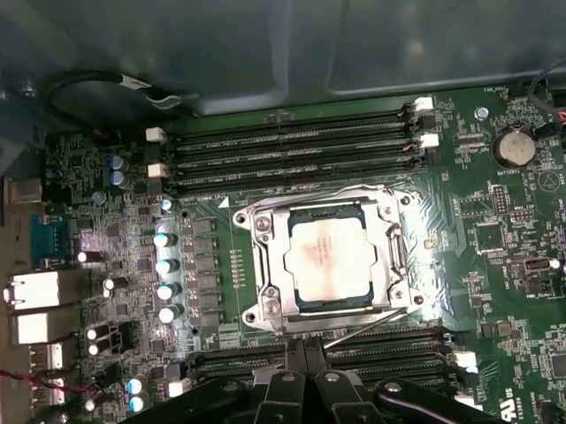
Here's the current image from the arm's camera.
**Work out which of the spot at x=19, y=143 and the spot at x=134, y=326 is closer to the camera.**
spot at x=19, y=143

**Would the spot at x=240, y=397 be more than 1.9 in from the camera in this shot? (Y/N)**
Y

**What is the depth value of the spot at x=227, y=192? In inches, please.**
8.0

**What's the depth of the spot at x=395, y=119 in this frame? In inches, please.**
7.9

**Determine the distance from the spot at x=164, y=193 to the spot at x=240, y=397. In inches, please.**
4.7

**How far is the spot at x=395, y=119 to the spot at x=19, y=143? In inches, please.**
7.5

